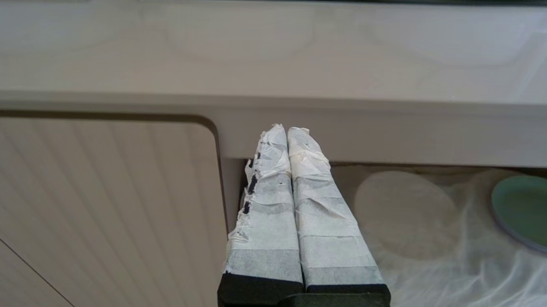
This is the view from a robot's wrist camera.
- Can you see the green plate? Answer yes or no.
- Yes
